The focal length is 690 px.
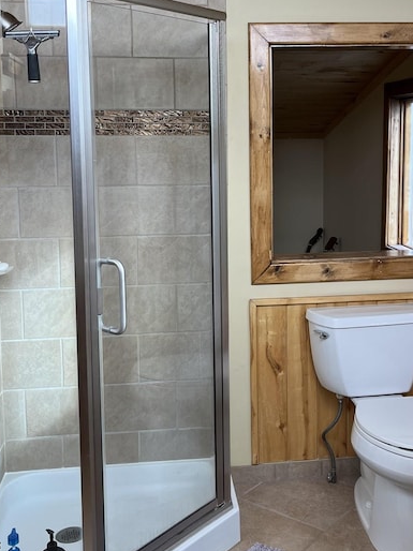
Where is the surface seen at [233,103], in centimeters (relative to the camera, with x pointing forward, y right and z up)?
(277, 11, 71)

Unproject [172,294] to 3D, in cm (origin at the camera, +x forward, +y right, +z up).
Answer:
(253, -12, -7)

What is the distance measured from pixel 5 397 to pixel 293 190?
3028 mm

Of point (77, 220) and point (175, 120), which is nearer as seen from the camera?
point (77, 220)

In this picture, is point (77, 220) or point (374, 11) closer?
point (77, 220)

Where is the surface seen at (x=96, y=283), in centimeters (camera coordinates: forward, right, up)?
(210, -33, -2)

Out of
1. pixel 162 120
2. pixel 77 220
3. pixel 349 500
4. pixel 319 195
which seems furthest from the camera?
pixel 319 195

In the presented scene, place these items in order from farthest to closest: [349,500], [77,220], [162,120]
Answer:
[349,500]
[162,120]
[77,220]

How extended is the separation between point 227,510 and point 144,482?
0.38m

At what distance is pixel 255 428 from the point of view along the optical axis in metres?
3.06

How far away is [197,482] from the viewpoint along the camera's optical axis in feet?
8.59

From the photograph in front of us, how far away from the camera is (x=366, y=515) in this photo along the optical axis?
2751 millimetres

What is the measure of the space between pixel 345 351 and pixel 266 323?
361mm

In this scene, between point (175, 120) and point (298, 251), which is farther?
point (298, 251)

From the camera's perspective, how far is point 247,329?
297cm

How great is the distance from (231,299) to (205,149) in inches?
29.0

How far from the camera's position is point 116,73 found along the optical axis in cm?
222

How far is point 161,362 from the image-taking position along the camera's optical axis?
2557mm

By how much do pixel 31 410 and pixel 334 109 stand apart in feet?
9.42

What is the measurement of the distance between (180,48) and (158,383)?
3.99ft

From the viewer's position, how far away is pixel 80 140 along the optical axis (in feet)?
6.57

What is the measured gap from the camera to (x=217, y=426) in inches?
103

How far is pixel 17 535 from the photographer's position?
236 cm
